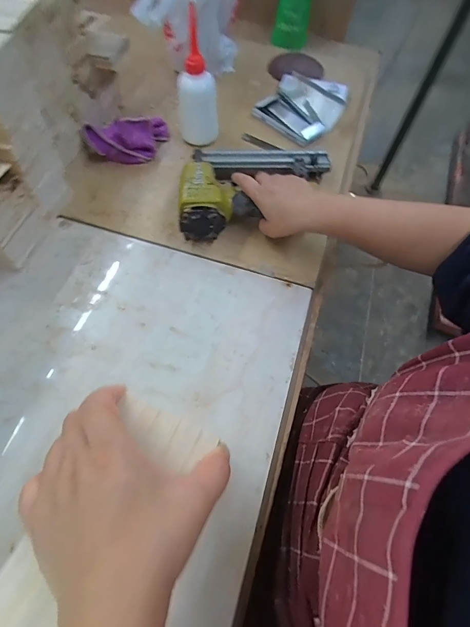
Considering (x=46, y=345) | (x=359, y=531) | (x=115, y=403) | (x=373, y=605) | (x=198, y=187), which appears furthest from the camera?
(x=198, y=187)

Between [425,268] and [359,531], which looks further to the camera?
[425,268]

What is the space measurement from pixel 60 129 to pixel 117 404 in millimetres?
424

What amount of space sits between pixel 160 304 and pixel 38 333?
14.4 centimetres

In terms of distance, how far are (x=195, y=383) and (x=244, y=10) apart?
3.168 feet

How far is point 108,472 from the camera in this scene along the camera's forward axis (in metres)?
0.167

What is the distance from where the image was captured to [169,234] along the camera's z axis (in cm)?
46.3

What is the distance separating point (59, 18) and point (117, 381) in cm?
47.4

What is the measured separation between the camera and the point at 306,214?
0.395 metres

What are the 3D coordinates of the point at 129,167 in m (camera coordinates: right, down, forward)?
(-0.168, -0.233, 0.518)

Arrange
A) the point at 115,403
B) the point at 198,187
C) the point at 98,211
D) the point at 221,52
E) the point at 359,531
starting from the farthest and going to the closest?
the point at 221,52 > the point at 98,211 > the point at 198,187 > the point at 115,403 > the point at 359,531

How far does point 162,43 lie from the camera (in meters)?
0.687

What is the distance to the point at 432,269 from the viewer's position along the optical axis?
37.4cm

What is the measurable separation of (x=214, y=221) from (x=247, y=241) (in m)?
0.060

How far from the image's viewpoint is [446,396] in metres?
0.206

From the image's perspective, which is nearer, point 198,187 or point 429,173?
point 198,187

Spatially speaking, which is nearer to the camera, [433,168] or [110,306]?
[110,306]

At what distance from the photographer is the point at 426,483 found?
0.150m

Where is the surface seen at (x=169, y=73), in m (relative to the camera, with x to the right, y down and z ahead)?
(-0.133, -0.485, 0.658)

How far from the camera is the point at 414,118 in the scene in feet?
5.487

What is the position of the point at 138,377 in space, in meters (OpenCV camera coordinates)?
(-0.108, 0.072, 0.366)

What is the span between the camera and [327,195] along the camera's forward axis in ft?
1.261

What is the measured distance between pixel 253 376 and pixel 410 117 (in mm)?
1865
